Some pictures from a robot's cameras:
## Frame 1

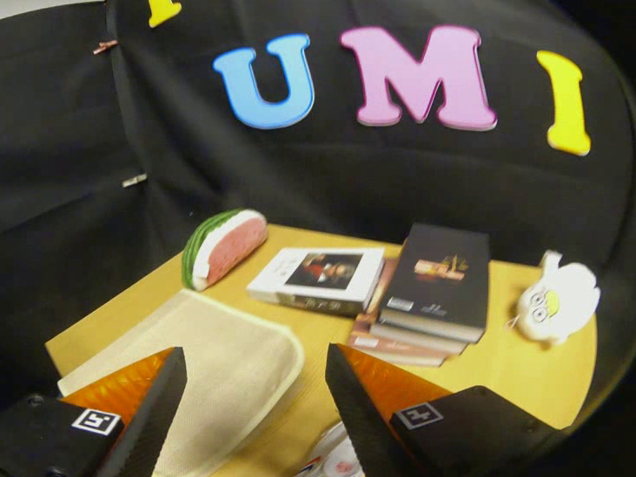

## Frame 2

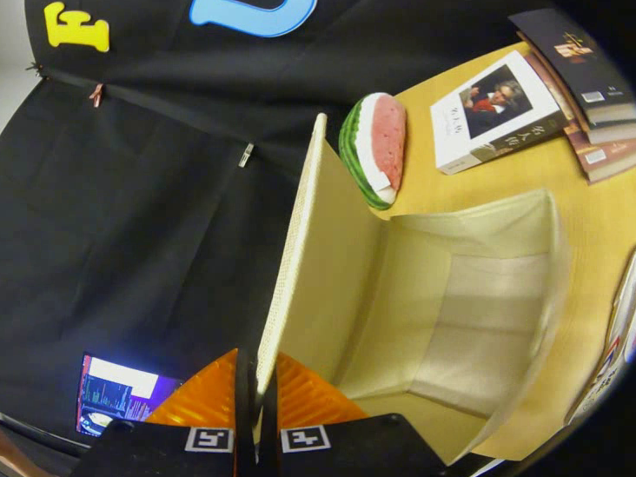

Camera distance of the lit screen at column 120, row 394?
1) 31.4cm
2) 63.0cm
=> 2
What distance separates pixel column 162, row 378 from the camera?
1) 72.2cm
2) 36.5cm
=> 1
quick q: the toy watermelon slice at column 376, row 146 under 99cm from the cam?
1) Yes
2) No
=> 1
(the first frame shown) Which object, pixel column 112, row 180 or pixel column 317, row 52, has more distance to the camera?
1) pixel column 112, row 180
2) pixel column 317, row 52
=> 1
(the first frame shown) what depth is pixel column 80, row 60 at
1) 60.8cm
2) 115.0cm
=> 1
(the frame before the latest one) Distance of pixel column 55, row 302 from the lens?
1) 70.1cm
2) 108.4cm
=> 1
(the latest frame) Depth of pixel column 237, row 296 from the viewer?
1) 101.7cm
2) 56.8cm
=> 1
